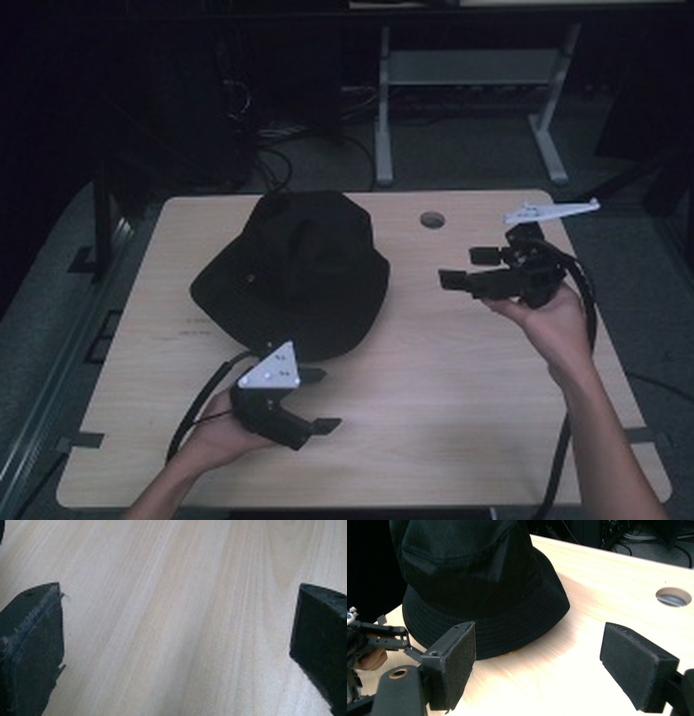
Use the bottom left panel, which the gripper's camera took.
[request] Q: distance between the spot at pixel [211, 657] and the spot at pixel [281, 678], in centimeters? Return JSON.
[reply] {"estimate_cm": 3.4}
[request] Q: distance between the spot at pixel [39, 634] and the spot at pixel [2, 665], in centimeters? Return JSON.
[reply] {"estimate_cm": 1.5}
[request] Q: distance between the spot at pixel [208, 639] and the spot at pixel [326, 522], in centimeters? Return JSON.
[reply] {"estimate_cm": 12.3}
[request] How far off is the spot at pixel [2, 665] from whoever took this picture, in centimeters? Return JSON.
[reply] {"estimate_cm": 6.6}
[request] What distance separates the spot at pixel [281, 678] from the camera, in centimeters? Return JSON.
[reply] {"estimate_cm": 17.1}
